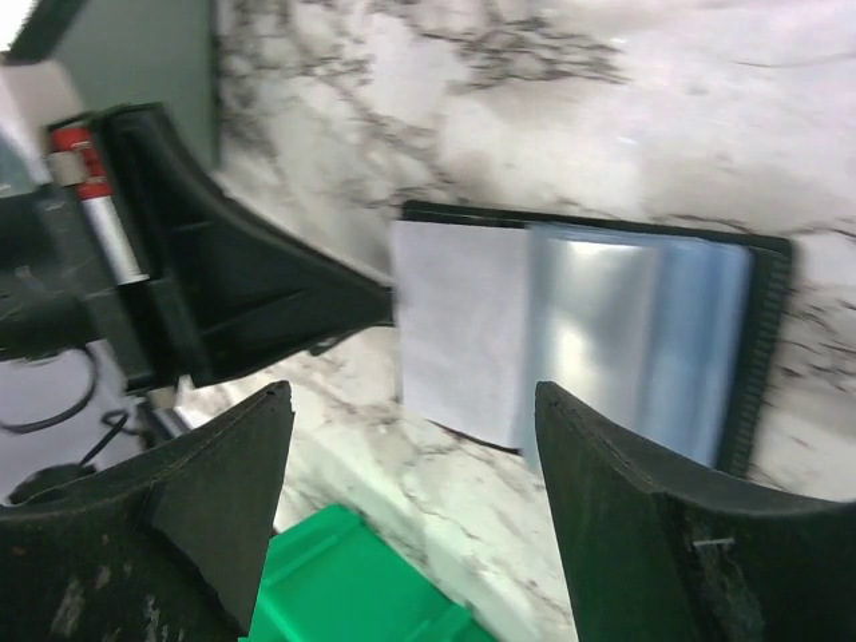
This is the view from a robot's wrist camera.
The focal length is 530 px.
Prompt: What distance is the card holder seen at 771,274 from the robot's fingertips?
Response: 11.1 centimetres

